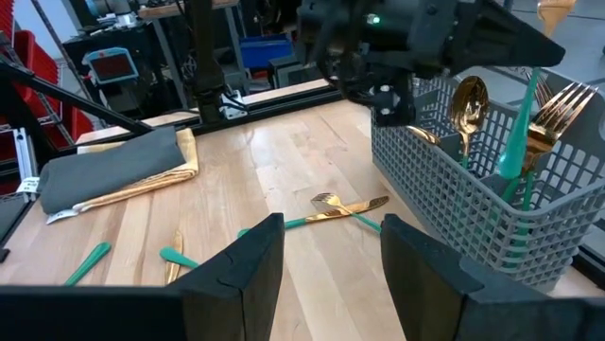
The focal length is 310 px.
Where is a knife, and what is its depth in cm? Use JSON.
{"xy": [360, 207], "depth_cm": 44.7}
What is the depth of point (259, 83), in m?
2.860
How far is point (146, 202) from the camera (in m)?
0.529
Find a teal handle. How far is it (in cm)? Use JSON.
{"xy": [101, 249], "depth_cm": 44.1}
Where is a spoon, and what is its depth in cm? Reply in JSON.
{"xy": [469, 99], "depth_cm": 34.6}
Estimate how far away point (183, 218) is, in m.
0.481
